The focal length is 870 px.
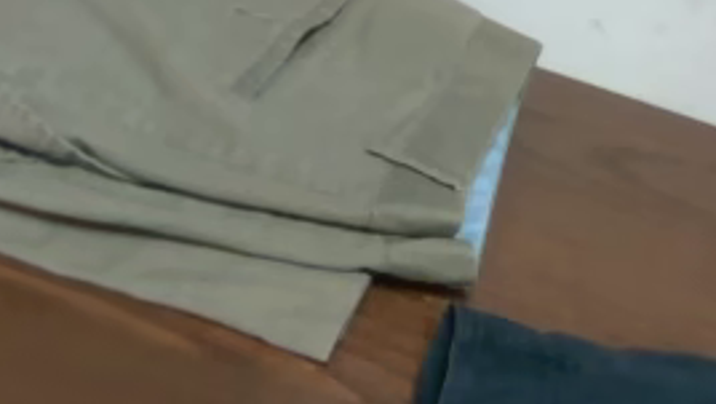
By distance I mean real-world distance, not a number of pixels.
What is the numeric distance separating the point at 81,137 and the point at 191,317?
89 millimetres

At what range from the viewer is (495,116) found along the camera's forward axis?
1.454ft

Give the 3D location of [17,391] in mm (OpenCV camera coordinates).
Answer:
(-107, 61, 302)

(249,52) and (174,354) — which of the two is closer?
(174,354)

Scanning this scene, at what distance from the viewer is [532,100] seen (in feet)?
1.802

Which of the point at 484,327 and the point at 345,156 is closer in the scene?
the point at 484,327

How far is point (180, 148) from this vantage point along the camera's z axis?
1.256 ft

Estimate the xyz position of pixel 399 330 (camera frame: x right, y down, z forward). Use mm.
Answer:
(18, 52, 356)

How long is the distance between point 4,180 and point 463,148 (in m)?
0.197

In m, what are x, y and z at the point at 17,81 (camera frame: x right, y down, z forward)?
(-0.136, -0.049, 0.383)

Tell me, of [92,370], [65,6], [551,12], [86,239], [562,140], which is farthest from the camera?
[551,12]

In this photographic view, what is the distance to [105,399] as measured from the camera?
0.304m

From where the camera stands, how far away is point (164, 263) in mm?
358

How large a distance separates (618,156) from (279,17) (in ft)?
0.710

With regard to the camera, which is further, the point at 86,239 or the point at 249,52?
the point at 249,52

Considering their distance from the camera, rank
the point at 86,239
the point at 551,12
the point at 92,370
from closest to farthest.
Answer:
1. the point at 92,370
2. the point at 86,239
3. the point at 551,12

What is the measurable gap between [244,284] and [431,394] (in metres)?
0.086

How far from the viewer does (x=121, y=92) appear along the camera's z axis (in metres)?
0.398

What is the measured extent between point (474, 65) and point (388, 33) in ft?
0.158

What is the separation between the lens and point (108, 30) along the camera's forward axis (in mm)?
423

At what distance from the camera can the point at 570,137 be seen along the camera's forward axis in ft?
1.704

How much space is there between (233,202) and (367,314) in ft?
0.232

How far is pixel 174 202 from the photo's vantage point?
37.1 cm
